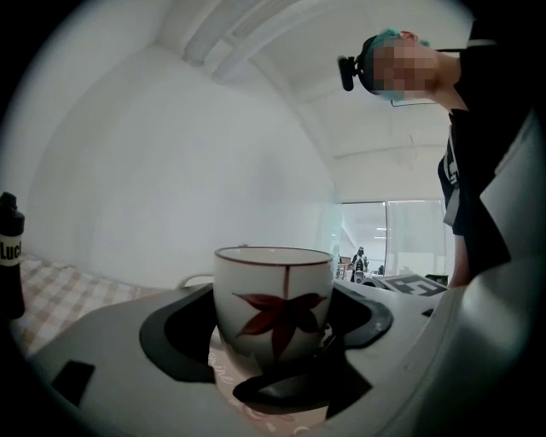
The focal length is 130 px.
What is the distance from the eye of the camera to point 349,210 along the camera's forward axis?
2.710 m

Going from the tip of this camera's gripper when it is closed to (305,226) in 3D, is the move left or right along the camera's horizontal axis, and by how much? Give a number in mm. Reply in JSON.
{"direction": "right", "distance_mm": 343}

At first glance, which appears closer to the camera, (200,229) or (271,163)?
(200,229)

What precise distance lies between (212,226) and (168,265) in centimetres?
26.0

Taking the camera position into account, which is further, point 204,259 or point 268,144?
point 268,144

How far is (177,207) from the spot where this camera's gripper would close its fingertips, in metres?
0.550

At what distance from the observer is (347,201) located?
2.394m

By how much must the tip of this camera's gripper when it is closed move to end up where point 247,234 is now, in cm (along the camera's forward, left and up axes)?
(64.3, 15.6, -4.1)

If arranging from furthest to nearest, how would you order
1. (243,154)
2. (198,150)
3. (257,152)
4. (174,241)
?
1. (257,152)
2. (243,154)
3. (198,150)
4. (174,241)

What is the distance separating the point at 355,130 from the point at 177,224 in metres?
2.871

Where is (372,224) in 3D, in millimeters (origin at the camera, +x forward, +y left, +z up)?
(2848, -2589, -144)

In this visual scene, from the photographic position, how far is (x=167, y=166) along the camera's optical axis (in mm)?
425

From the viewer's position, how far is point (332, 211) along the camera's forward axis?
81.45 inches

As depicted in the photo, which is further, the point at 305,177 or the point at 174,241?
the point at 305,177

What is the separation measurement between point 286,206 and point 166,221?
0.831m

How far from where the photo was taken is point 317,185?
159.8 centimetres

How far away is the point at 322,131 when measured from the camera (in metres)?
2.047

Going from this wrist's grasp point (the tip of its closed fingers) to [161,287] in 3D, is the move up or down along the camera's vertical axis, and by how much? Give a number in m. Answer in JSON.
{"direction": "down", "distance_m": 0.231}

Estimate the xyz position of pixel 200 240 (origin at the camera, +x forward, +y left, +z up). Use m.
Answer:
(0.542, 0.334, -0.100)

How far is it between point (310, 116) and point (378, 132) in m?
1.285

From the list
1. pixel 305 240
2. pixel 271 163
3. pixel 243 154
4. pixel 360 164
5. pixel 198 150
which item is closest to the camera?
pixel 198 150

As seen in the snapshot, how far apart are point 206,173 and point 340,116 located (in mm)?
2458

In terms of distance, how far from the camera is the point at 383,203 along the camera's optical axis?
218.0 cm

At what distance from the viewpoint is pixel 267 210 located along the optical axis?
88.3 cm

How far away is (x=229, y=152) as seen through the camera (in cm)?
64.8

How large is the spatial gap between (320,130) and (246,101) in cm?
182.0

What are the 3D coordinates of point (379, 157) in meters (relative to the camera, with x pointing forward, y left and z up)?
(1.961, -2.099, 1.205)
